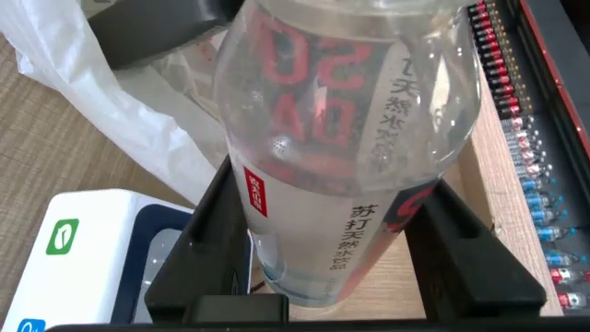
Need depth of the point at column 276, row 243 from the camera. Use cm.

Roughly 9.2 centimetres from the viewpoint.

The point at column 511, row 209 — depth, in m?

Roughly 0.242 metres from the viewpoint.

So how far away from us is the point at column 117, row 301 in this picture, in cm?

The camera is 12.6 centimetres from the point at column 117, row 301.

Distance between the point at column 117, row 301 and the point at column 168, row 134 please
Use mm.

roughly 83 millimetres

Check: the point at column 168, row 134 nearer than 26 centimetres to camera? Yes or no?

yes

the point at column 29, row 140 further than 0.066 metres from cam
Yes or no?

yes

